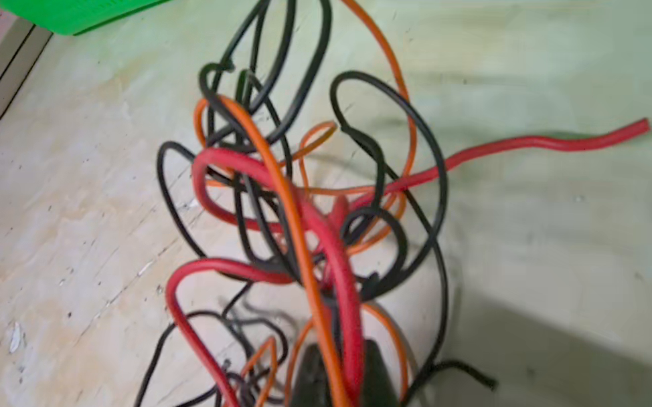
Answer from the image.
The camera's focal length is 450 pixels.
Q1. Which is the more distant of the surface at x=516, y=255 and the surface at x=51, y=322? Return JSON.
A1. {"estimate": "surface at x=51, y=322"}

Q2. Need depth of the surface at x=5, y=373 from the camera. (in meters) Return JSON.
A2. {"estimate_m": 0.230}

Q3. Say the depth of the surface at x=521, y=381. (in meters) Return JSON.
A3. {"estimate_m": 0.109}

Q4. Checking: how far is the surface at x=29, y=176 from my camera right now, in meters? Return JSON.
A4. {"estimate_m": 0.312}

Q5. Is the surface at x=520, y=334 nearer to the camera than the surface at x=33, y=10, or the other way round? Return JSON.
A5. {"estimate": "surface at x=520, y=334"}

